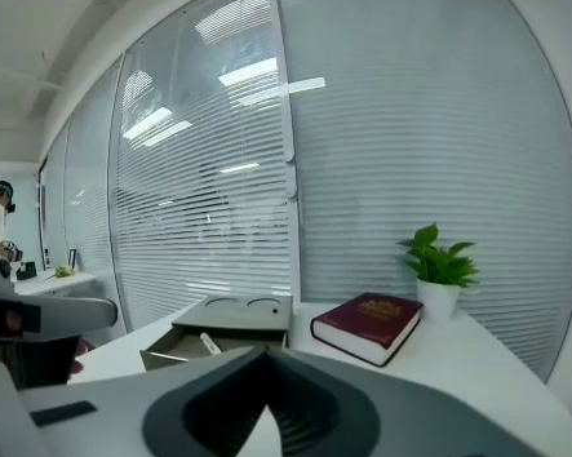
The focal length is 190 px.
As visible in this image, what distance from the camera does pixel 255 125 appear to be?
0.62 metres

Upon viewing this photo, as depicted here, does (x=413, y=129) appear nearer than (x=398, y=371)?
No

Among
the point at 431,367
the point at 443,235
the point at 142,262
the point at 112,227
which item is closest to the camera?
the point at 431,367

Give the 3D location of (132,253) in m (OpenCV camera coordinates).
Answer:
(-0.774, 0.108, 0.816)

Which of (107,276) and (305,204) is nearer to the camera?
(305,204)

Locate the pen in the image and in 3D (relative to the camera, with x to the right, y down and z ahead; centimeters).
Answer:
(208, 345), at (-14.5, 21.6, 30.6)

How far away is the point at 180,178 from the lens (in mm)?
712

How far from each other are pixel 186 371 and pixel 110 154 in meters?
1.35

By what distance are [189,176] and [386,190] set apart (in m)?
0.68

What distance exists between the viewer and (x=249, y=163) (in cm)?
62.1

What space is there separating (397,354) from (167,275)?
851 millimetres

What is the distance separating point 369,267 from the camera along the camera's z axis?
1.701 feet

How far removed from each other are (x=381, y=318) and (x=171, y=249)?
77.9cm

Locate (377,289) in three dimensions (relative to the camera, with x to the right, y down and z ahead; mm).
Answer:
(264, 170, 510)

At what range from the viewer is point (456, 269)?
0.35m

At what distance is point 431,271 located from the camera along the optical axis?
38.9cm

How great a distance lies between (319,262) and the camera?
562mm

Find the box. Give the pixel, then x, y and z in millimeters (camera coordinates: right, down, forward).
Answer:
[216,318], at (-141, 179, 351)

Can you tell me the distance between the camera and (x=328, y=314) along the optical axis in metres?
0.37

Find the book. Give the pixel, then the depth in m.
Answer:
[368, 323], 0.313 m
